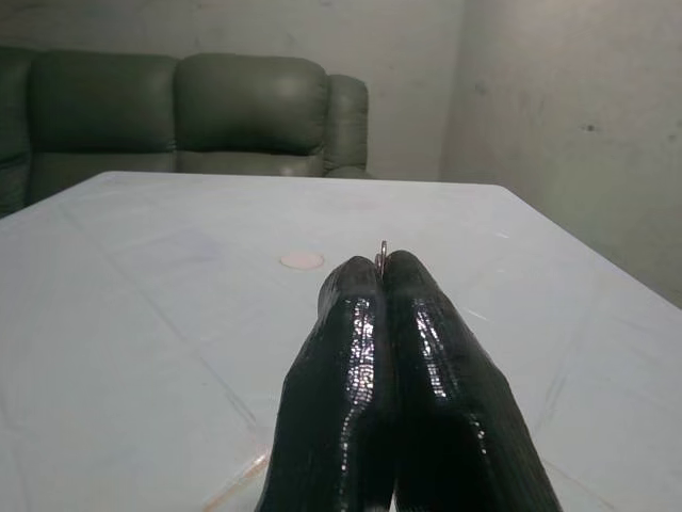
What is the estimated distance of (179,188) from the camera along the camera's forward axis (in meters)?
0.822

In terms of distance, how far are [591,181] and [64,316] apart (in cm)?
94.7

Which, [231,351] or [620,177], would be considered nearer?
[231,351]

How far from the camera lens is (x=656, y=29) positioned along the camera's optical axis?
782 mm

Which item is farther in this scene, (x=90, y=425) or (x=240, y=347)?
(x=240, y=347)

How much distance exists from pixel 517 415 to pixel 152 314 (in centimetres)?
35.0

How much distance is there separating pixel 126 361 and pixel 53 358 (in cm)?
4.8

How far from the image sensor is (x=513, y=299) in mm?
424

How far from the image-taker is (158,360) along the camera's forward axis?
0.304 meters

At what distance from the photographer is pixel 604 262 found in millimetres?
526

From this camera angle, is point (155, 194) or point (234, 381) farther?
point (155, 194)

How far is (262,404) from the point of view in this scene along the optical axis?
0.883 feet

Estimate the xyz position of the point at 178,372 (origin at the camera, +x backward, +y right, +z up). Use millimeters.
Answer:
(-293, -109, -83)

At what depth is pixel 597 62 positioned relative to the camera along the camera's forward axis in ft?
2.962

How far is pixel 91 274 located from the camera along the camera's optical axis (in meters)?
0.420

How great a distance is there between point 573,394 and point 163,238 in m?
0.443

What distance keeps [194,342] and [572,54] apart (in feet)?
3.424

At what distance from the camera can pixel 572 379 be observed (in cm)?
31.2

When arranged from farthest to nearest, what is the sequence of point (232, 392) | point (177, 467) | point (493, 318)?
1. point (493, 318)
2. point (232, 392)
3. point (177, 467)

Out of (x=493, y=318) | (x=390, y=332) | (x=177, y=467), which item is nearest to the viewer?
(x=390, y=332)

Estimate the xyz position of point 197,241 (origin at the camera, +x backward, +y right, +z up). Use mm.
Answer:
(-512, -168, 9)

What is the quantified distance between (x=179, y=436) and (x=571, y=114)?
40.96 inches

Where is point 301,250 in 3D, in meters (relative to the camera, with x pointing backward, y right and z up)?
(-0.503, -0.045, -0.001)
